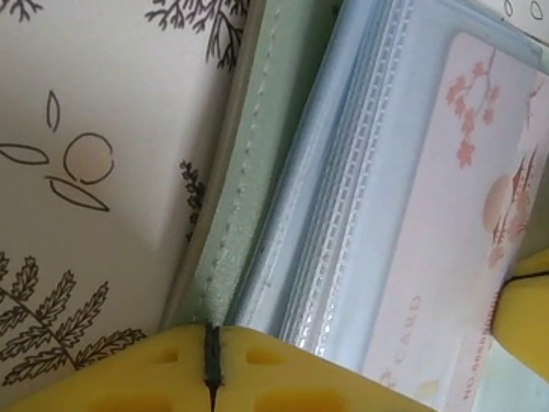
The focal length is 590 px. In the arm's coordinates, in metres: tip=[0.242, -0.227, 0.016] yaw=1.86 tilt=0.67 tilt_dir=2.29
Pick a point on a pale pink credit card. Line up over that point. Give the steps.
Pale pink credit card: at (481, 215)
Going straight down, the gripper lands at: (195, 343)
Gap right in the picture ≈ 0.067 m
Gap up in the picture ≈ 0.011 m
Picture right, in the arm's axes = (cos(yaw), sin(yaw)) = (cos(1.86), sin(1.86)) = (-0.285, 0.958)
Picture up, in the arm's axes = (-sin(yaw), cos(yaw)) = (-0.958, -0.285)
Move = gap right × picture right + gap up × picture up = 0.067 × (-0.285, 0.958) + 0.011 × (-0.958, -0.285) = (-0.030, 0.061) m
Goal = tip + move = (0.242, -0.227) + (-0.030, 0.061) = (0.212, -0.166) m
Length of the move = √((-0.030)² + 0.061²) = 0.068 m
Lined up before moving (within 0.02 m)? 0.068 ≥ 0.02, so no
